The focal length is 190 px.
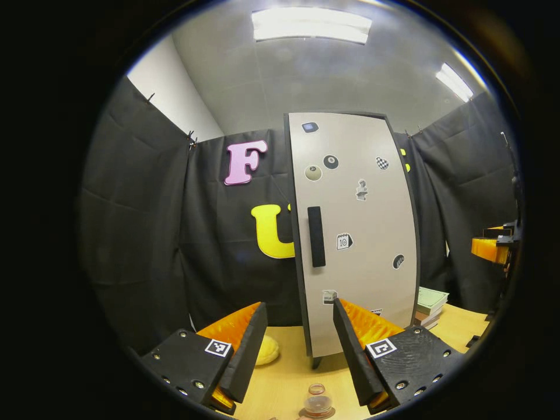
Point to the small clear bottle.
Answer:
[317, 399]

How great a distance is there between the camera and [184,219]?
1.049 m

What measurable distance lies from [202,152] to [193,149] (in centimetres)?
13.2

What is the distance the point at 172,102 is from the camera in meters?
1.522

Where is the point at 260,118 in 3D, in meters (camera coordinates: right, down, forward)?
(-0.342, -1.630, 2.588)

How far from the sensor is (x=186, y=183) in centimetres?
115.5

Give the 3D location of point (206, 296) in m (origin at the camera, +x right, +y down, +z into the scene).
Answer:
(-0.432, 0.549, 0.901)

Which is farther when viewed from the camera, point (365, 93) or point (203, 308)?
point (365, 93)

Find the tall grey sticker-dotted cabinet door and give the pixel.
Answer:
(356,233)

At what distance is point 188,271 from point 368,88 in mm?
2959

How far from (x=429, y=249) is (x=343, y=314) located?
3.901ft

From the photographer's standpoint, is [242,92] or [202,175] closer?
[202,175]

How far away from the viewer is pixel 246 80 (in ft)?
6.120

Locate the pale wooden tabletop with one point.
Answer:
(289, 378)

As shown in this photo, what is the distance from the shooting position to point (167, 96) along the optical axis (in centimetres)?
141.7

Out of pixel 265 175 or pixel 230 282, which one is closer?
pixel 230 282

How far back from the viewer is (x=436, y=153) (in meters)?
0.919

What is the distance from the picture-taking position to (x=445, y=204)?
84.1 centimetres

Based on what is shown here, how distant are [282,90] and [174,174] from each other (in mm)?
1966

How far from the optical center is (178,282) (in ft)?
2.937
